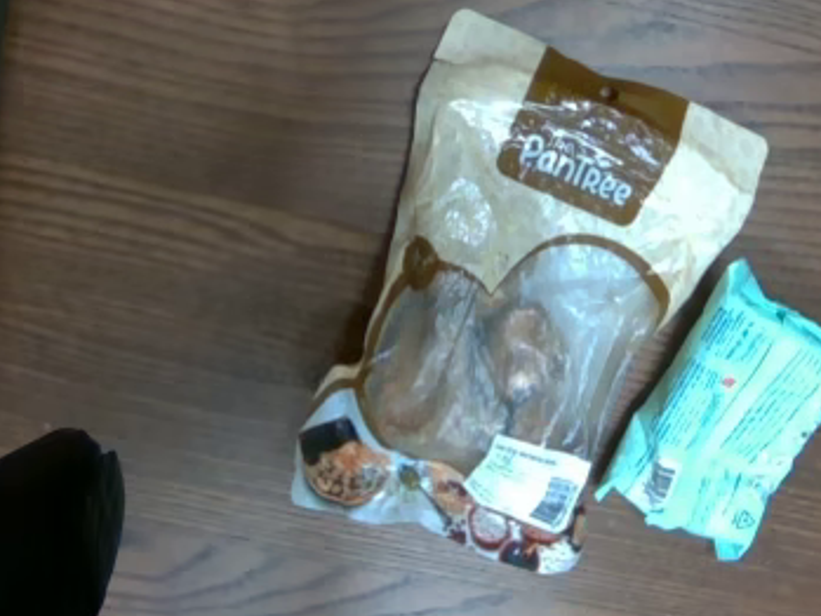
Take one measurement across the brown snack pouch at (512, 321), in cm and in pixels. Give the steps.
True size ≈ 21.3 cm
Endpoints: (428, 527), (613, 79)
Size in pixels = √((613 − 428)² + (527 − 79)²) = 485 px
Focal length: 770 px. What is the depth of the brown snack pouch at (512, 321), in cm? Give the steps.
Depth = focal length × true size / size in pixels = 770 × 21.3 / 485 = 33.8 cm
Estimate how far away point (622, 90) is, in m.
0.34
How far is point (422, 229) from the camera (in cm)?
32.4
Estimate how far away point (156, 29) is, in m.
0.33
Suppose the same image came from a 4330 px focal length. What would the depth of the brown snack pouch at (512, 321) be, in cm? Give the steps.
Depth = focal length × true size / size in pixels = 4330 × 21.3 / 485 = 190.2 cm
